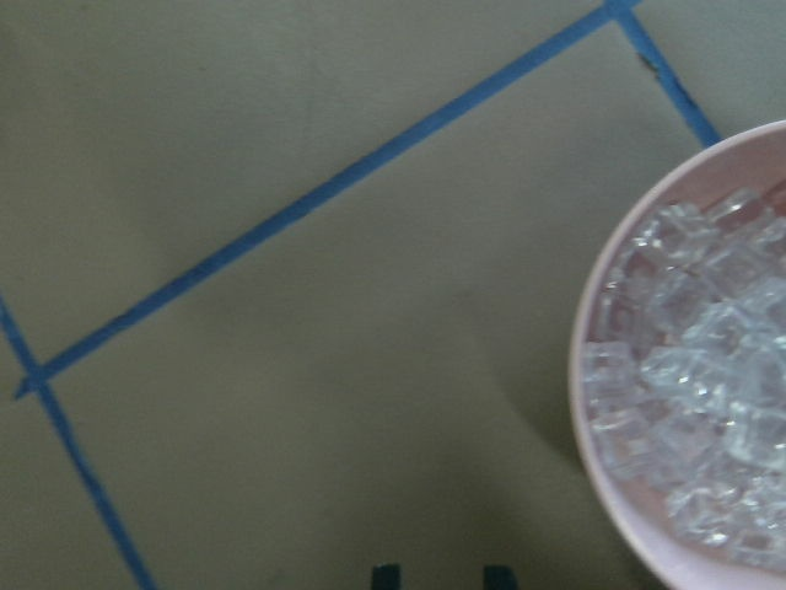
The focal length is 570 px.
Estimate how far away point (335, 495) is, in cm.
32.1
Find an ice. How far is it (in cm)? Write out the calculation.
Position in the image: (741, 212)
Edges: (718, 228), (762, 200)
Span in the image = sqrt((762 - 718)^2 + (228 - 200)^2) = 52 px
Physical span ≈ 2.3 cm
Distance = focal length * physical span / span in the image = 570 * 2.3 / 52 = 25.2 cm
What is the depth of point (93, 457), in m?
0.34
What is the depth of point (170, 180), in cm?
33.9
